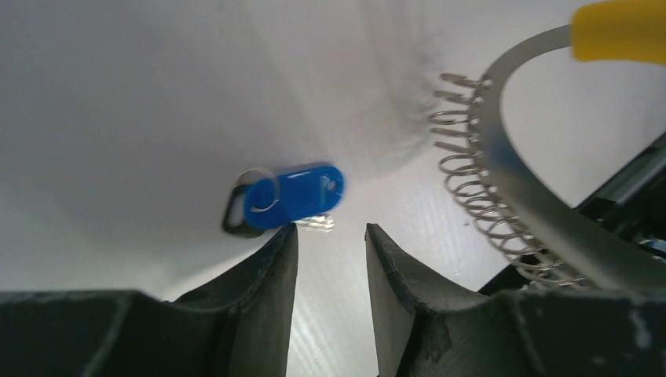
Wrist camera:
Operator: In the direction the fingers point, how far is the blue tag located at (311, 190) ahead of the jaws? [m]
Robot: 0.015 m
Operator: What lateral offset separates the blue tag located at (311, 190) from the gripper's fingertips? [m]
Robot: 0.009 m left
